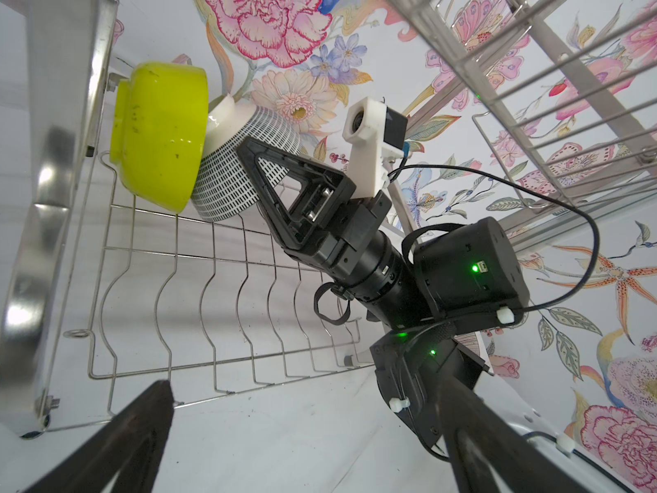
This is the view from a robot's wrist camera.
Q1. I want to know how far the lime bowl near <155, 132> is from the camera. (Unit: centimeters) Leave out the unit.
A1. 17.2

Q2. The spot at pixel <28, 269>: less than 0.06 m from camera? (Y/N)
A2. N

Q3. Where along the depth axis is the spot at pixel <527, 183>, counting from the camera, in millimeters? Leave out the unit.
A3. 627

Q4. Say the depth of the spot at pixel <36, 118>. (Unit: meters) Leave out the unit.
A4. 0.073

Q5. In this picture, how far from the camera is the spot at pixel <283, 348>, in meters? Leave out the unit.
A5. 0.323

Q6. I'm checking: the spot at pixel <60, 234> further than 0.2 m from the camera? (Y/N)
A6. N

